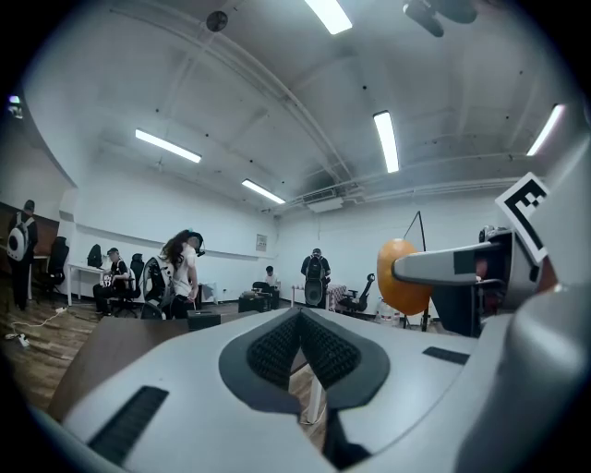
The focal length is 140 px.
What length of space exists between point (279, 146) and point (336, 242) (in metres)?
2.94

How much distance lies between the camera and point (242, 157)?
9.398 feet

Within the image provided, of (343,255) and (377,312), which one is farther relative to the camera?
(343,255)

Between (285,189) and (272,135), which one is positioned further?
(285,189)

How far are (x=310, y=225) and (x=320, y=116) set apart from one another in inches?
125.71

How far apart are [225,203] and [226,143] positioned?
192.9cm

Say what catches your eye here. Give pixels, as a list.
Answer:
- fruit (400, 296)

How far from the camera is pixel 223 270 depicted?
381.6 centimetres

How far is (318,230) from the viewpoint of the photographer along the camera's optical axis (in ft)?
14.71

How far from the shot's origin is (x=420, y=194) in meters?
2.69

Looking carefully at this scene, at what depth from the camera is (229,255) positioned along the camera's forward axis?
4.00 meters

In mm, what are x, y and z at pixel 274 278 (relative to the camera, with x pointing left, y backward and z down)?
(701, -4047, 1209)

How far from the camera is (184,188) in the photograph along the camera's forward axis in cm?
302.2

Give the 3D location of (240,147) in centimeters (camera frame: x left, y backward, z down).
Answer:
(124.6, -259.2, -196.2)

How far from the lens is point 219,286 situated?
11.895 ft

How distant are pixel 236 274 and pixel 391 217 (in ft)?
15.63

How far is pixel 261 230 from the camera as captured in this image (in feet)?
16.30

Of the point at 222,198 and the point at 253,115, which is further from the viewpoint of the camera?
the point at 222,198
